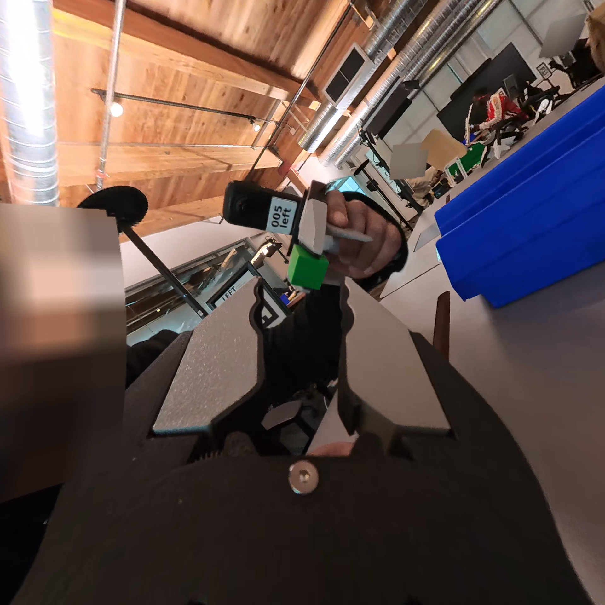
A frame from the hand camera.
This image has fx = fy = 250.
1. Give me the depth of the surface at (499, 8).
471.4 cm
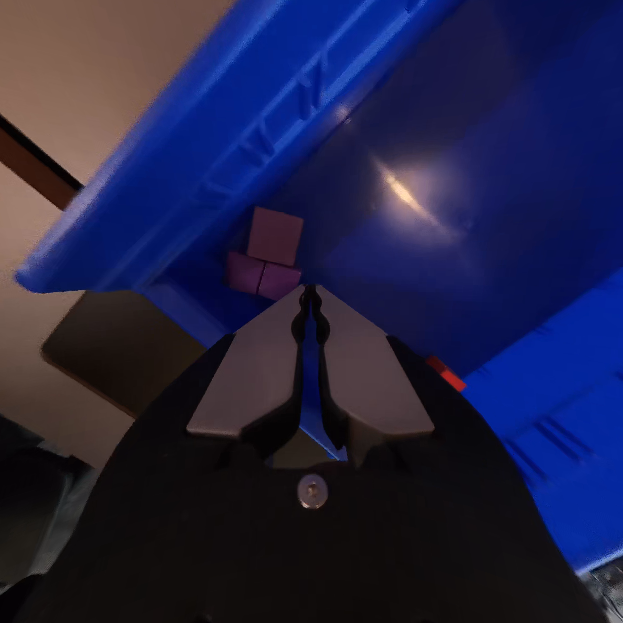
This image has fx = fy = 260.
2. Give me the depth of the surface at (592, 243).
16.5 cm
